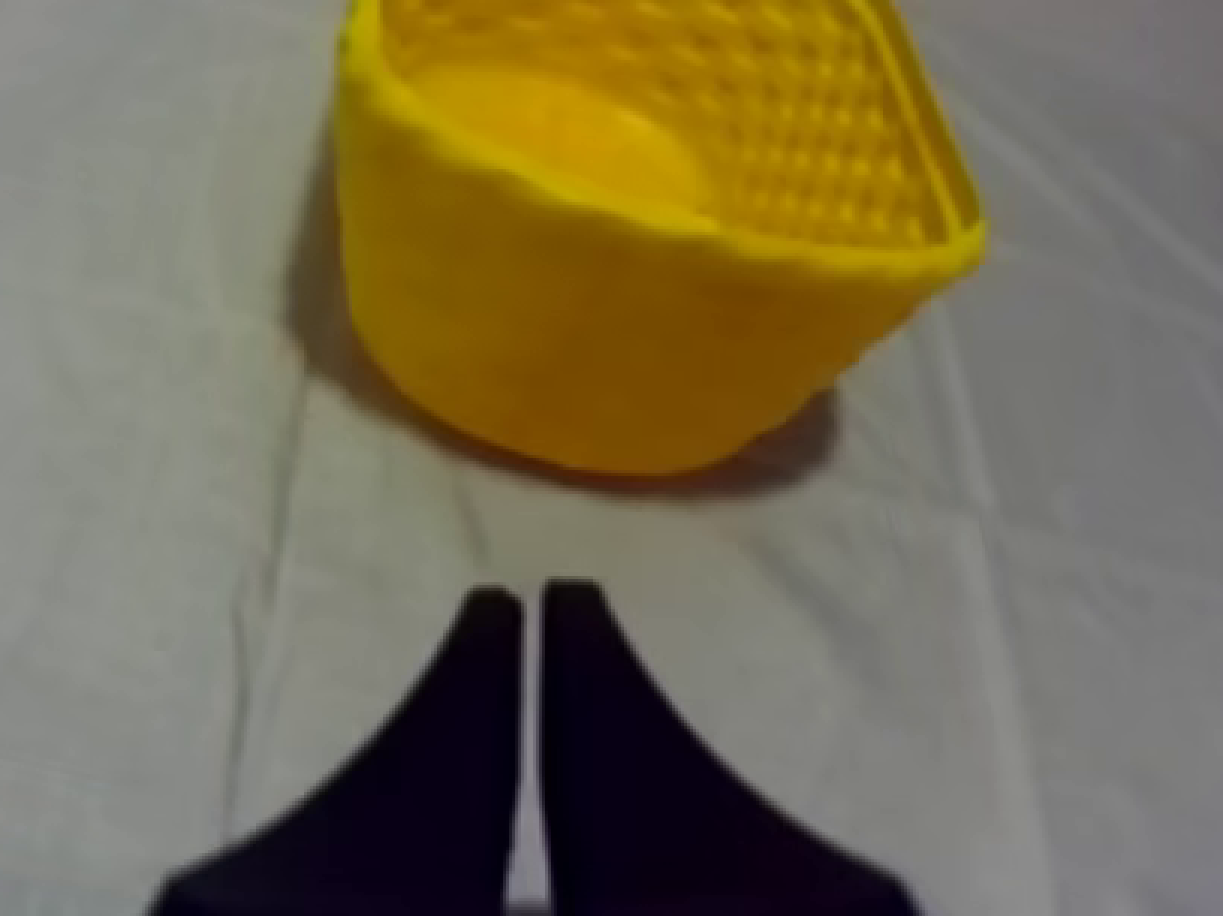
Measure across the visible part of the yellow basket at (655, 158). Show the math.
Real size ≈ 16.0 cm
Opposite edges: (342, 73), (954, 277)
Apparent size = √((954 - 342)² + (277 - 73)²) = 645 px
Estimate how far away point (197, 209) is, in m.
0.363
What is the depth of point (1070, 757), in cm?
32.8
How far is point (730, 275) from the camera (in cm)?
26.8
